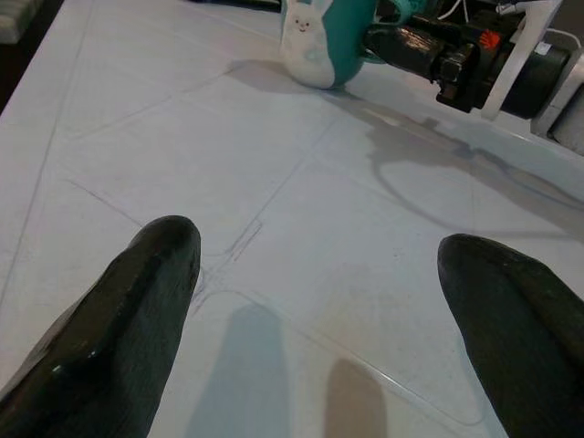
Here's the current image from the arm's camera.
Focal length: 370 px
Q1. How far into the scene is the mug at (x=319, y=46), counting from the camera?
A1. 275 mm

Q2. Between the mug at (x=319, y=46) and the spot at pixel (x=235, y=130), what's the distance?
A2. 105 mm

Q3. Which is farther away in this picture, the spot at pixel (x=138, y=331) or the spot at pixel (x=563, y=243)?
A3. The spot at pixel (x=563, y=243)

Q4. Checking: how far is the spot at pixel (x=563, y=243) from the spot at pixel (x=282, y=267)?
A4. 175 mm

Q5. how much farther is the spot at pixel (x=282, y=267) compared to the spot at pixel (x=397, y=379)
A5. 25 mm

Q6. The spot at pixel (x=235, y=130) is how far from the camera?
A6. 227 mm

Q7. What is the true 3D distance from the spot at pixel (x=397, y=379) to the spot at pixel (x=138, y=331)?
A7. 95 mm

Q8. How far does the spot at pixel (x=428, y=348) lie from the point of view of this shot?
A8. 137 mm

